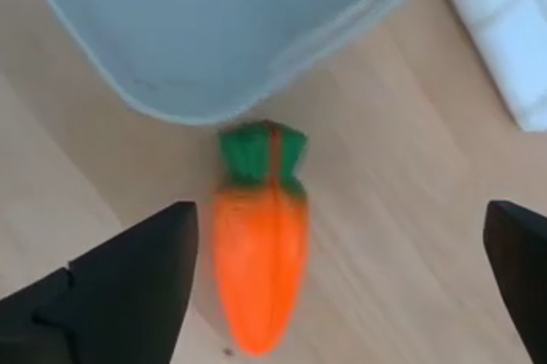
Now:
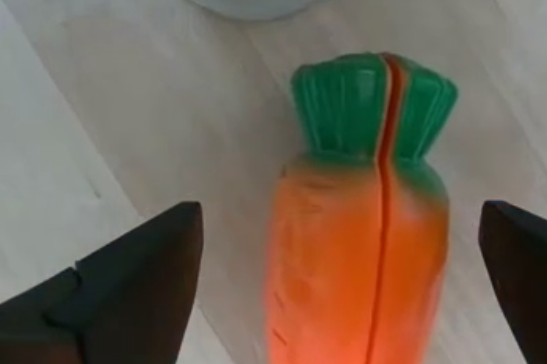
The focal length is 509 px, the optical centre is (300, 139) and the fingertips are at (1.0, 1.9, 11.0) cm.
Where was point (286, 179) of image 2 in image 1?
[220, 194]
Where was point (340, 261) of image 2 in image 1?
[254, 233]
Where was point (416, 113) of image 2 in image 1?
[289, 154]
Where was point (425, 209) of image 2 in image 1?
[296, 202]
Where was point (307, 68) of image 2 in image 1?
[226, 132]
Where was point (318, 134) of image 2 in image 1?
[236, 170]
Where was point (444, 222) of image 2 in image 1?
[306, 207]
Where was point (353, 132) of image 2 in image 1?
[255, 167]
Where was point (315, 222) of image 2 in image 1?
[239, 215]
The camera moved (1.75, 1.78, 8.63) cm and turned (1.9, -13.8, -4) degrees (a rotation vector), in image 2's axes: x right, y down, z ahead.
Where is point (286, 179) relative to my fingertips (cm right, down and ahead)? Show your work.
Match in image 1: (220, 194)
Lens distortion: small
With the camera's turn undone = (220, 194) rotated by (-1.9, 13.8, 4) degrees = (339, 209)
Parallax in x = 339 − 286 = 53 px
Pixels from centre = 339 − 300 = 39 px
Depth = (focal length × move right − pixels from centre × move ahead) ÷ parallax = (509 × 1.75 − 39 × 8.63) ÷ 53 = (890.75 − 336.57) ÷ 53 = 554.18 ÷ 53 = 10.5 cm
Right of the camera = (x − centre x) × depth ÷ focal length = (286 − 300) × 10.5 ÷ 509 = -0.3 cm
Down from the camera = (y − centre y) × depth ÷ focal length = (179 − 139) × 10.5 ÷ 509 = 0.8 cm
Offset = (right, down, depth) − fingertips = (-0.3, 0.8, 10.5) − (1.0, 1.9, 11.0) = (-1.3, -1.1, -0.5) cm
Between the fingers? maybe
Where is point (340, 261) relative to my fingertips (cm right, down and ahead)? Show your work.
Match in image 1: (254, 233)
Lens distortion: small
With the camera's turn undone = (254, 233) rotated by (-1.9, 13.8, 4) degrees = (370, 252)
Parallax in x = 370 − 340 = 30 px
Pixels from centre = 370 − 300 = 70 px
Depth = (focal length × move right − pixels from centre × move ahead) ÷ parallax = (509 × 1.75 − 70 × 8.63) ÷ 30 = (890.75 − 604.1) ÷ 30 = 286.65 ÷ 30 = 9.6 cm
Right of the camera = (x − centre x) × depth ÷ focal length = (340 − 300) × 9.6 ÷ 509 = 0.8 cm
Down from the camera = (y − centre y) × depth ÷ focal length = (261 − 139) × 9.6 ÷ 509 = 2.3 cm
Offset = (right, down, depth) − fingertips = (0.8, 2.3, 9.6) − (1.0, 1.9, 11.0) = (-0.2, 0.4, -1.4) cm
Between the fingers? yes
